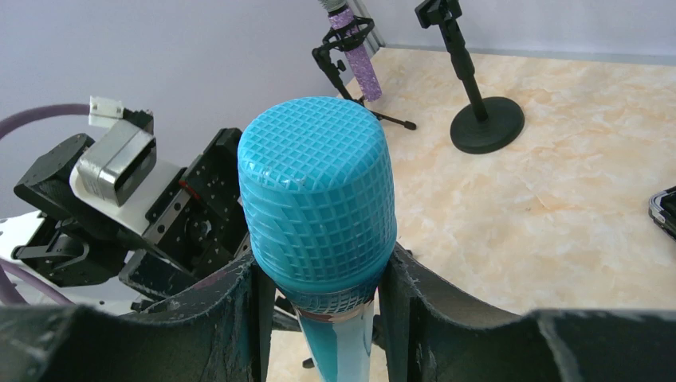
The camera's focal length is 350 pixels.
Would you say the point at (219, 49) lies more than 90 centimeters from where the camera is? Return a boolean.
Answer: False
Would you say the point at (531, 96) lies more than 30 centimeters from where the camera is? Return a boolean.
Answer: True
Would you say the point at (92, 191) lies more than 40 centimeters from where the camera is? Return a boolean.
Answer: False
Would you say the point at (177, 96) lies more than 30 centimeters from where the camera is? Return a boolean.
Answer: True
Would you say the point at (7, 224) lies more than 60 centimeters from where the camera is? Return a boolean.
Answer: False
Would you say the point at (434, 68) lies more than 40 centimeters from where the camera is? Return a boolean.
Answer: True
